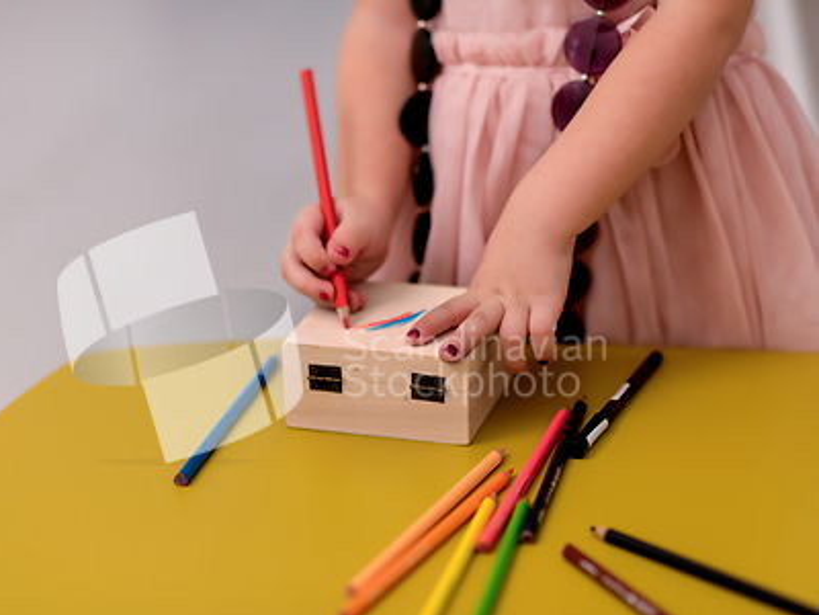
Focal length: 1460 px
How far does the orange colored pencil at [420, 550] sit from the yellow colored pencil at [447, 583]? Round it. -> about 0.03 m
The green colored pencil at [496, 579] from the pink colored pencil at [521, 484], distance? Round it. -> about 0.10 m
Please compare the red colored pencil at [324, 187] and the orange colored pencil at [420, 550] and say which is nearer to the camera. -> the orange colored pencil
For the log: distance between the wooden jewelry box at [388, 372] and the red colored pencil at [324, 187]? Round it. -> about 0.18 m
